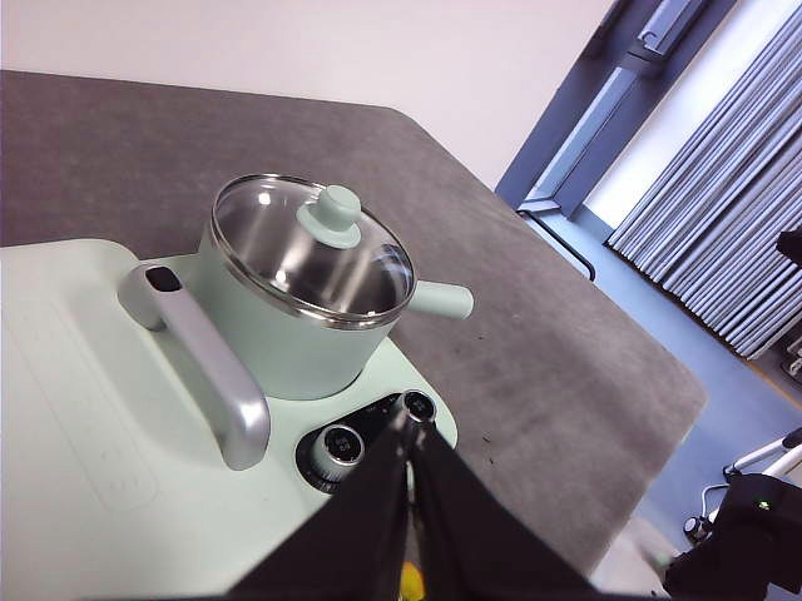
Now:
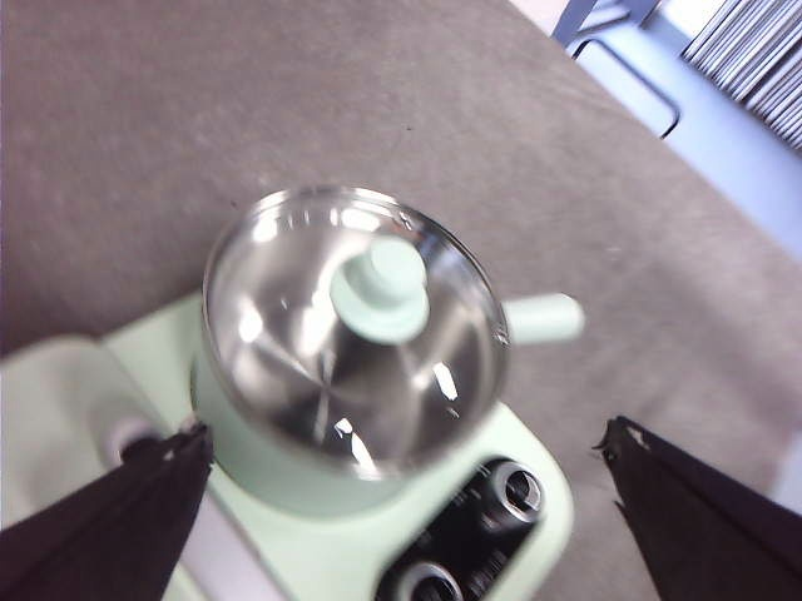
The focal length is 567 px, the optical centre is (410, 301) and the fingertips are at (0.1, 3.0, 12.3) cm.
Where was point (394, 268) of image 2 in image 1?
[342, 200]
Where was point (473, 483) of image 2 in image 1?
[382, 402]
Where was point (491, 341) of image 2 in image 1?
[401, 277]
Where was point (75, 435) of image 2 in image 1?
[104, 283]
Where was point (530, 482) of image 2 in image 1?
[426, 402]
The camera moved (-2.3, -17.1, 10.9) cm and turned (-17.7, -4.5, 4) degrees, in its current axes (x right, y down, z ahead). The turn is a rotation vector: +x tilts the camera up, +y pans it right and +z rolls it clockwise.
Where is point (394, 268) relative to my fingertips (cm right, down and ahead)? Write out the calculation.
Same point in image 1: (342, 200)
Lens distortion: small
Without the rotation = (342, 200) rotated by (17.7, 4.5, -4) degrees = (368, 8)
Parallax in y = 8 - 268 = -260 px
Pixels from centre = 8 - 301 = -293 px
Depth = (focal length * move down - pixels from centre * move ahead) / parallax = (567 * (-17.1) - (-293) * 10.9) / (-260) = (-9695.7 - (-3193.7)) / (-260) = -6502 / (-260) = 25.0 cm
Right of the camera = (x - centre x) * depth / focal length = (394 - 410) * 25.0 / 567 = -0.7 cm
Down from the camera = (y - centre y) * depth / focal length = (268 - 301) * 25.0 / 567 = -1.5 cm
From the fingertips = (right, down, depth) - fingertips = (-0.7, -1.5, 25.0) - (0.1, 3.0, 12.3) = (-0.8, -4.5, 12.7) cm
Is that point where the fingertips would close? no
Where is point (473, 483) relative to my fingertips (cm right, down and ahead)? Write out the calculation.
Same point in image 1: (382, 402)
Lens distortion: small
Without the rotation = (382, 402) rotated by (17.7, 4.5, -4) degrees = (428, 226)
Parallax in y = 226 - 483 = -257 px
Pixels from centre = 226 - 301 = -75 px
Depth = (focal length * move down - pixels from centre * move ahead) / parallax = (567 * (-17.1) - (-75) * 10.9) / (-257) = (-9695.7 - (-817.5)) / (-257) = -8878.2 / (-257) = 34.5 cm
Right of the camera = (x - centre x) * depth / focal length = (473 - 410) * 34.5 / 567 = 3.8 cm
Down from the camera = (y - centre y) * depth / focal length = (483 - 301) * 34.5 / 567 = 11.1 cm
From the fingertips = (right, down, depth) - fingertips = (3.8, 11.1, 34.5) - (0.1, 3.0, 12.3) = (3.7, 8.1, 22.2) cm
Is that point where the fingertips would close? no
